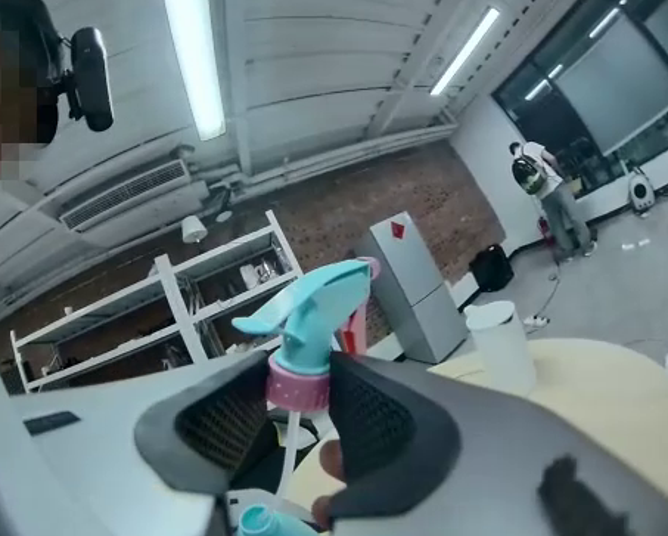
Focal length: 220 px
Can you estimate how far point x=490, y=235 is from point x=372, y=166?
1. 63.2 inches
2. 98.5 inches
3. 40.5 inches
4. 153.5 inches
2.
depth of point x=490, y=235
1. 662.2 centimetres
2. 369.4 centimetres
2.
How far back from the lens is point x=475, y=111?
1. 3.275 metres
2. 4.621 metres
1.
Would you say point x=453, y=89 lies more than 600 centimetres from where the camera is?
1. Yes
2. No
2.
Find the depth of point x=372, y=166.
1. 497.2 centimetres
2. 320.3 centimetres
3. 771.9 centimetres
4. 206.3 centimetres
2.
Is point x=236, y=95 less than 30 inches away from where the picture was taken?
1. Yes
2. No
2.
